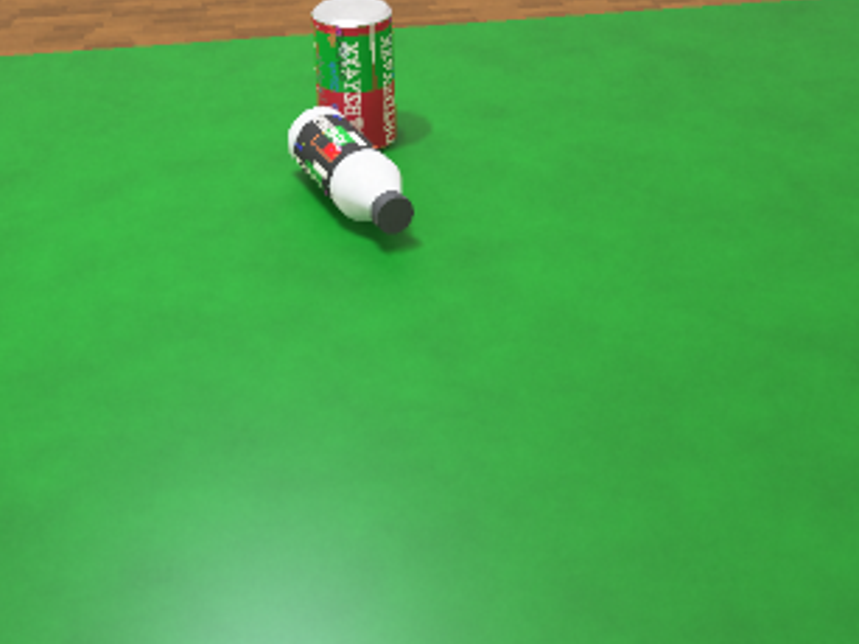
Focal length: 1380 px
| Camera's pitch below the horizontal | 33° |
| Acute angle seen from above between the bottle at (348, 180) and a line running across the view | 64° |
